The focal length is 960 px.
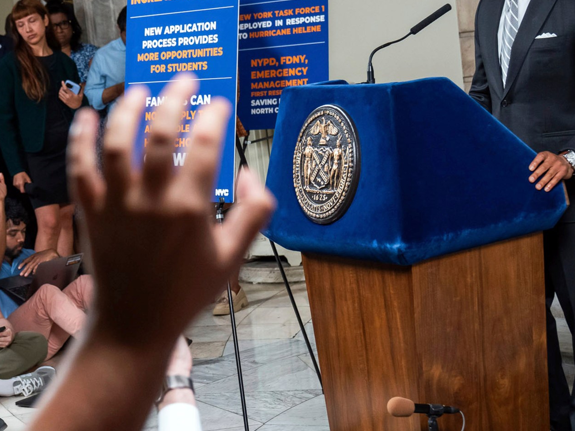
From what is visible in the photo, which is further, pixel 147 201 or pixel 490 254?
pixel 490 254

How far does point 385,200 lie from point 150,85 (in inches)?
79.8

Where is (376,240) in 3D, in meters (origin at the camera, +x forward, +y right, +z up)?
(2.23, 0.20, -0.06)

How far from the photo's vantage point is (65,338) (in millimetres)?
4586

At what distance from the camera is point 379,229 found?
2.23 meters

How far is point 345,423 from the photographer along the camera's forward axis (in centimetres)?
252

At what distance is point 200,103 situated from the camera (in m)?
3.73

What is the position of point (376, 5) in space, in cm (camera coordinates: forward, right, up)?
(562, 51, 121)

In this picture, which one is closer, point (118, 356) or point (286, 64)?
point (118, 356)

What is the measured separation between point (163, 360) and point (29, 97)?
4803 mm

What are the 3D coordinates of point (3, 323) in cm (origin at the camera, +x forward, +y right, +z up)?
(420, -126, -48)

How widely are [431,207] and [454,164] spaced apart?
0.13 meters

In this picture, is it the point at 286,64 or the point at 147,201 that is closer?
the point at 147,201

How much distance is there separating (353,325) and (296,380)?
5.51 ft

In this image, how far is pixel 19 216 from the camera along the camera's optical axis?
4.96 meters

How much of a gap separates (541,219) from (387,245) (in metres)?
0.52

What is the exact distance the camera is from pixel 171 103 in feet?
1.40

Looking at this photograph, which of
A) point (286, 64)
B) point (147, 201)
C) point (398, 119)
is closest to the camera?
point (147, 201)

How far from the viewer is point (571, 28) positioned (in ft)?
9.05

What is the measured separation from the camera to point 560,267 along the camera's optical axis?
2.85 m

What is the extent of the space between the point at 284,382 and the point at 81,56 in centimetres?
251

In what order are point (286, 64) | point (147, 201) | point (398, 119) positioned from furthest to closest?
point (286, 64), point (398, 119), point (147, 201)

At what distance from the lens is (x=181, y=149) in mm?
3753
